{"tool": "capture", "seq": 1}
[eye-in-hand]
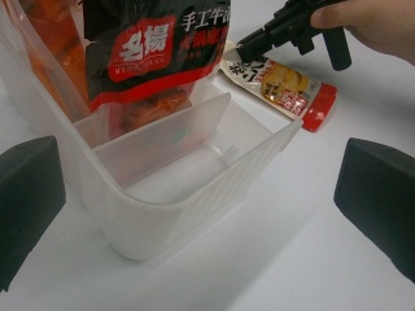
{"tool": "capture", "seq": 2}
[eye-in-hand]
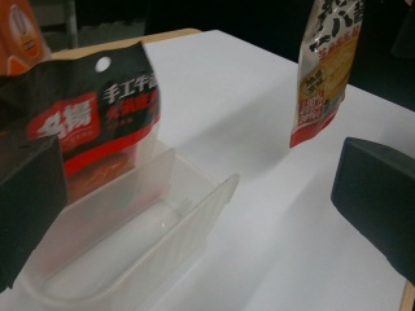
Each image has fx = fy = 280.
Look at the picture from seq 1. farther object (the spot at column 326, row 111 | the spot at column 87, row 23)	The spot at column 326, row 111
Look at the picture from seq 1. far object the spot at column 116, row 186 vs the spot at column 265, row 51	The spot at column 265, row 51
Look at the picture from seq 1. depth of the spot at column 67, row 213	0.192 m
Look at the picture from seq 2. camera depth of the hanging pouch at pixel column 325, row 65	0.242 m
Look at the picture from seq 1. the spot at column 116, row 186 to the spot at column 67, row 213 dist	0.105 m
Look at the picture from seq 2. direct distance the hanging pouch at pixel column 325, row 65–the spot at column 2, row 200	0.249 m
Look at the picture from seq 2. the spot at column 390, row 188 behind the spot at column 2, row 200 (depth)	0.023 m
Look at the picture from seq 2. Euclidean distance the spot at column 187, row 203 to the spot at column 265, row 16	1.046 m
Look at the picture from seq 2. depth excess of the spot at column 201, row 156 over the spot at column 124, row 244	0.103 m
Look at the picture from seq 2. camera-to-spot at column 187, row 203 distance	0.245 m
